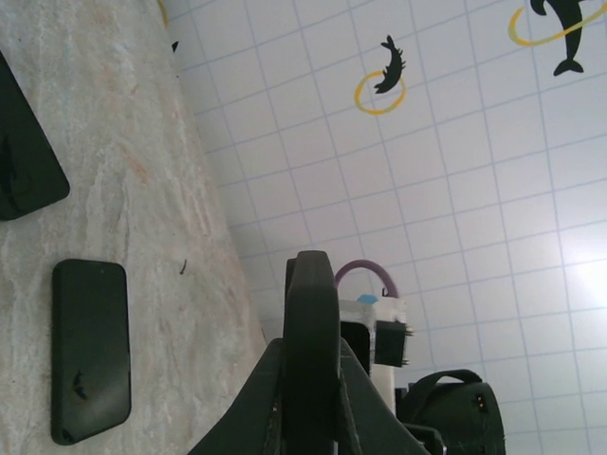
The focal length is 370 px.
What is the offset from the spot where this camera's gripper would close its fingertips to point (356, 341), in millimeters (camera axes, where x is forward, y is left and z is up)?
(98, -27, -26)

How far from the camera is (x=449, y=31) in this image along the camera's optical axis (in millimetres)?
554

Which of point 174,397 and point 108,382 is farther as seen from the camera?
point 174,397

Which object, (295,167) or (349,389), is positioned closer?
(349,389)

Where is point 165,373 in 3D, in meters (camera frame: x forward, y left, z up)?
(0.416, 0.154, -0.162)

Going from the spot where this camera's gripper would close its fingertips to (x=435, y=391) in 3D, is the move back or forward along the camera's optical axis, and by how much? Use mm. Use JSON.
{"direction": "forward", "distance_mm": 177}

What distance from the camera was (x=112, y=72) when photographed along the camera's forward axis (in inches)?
17.29

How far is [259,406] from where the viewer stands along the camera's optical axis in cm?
6.2

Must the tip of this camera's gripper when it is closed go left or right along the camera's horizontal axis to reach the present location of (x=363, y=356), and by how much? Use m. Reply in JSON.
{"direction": "right", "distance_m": 0.031}

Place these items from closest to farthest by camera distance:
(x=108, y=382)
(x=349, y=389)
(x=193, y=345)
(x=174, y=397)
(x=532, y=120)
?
(x=349, y=389) < (x=108, y=382) < (x=174, y=397) < (x=193, y=345) < (x=532, y=120)

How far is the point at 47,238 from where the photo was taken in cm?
31.7

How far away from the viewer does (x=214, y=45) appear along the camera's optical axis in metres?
0.634

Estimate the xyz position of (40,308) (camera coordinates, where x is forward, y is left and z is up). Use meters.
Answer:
(0.298, 0.212, -0.064)

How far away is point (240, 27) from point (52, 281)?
0.500 m

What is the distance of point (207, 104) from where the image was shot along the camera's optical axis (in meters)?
0.664

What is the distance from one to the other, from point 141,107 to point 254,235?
311 millimetres

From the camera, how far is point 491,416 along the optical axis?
25.1 cm

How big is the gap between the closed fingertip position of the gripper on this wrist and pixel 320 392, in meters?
0.021

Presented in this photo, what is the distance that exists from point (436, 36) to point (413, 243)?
33.0 centimetres

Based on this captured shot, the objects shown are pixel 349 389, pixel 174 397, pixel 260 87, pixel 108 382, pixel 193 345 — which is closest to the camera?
pixel 349 389

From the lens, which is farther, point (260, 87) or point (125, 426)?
point (260, 87)

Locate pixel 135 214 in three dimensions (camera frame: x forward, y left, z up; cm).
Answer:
(42.6, 19.2, 1.7)

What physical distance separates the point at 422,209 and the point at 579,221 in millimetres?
242

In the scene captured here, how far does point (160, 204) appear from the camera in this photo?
1.552ft

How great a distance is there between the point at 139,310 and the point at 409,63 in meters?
0.519

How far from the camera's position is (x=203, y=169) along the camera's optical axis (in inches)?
23.40

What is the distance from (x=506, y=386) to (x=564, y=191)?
36.8 centimetres
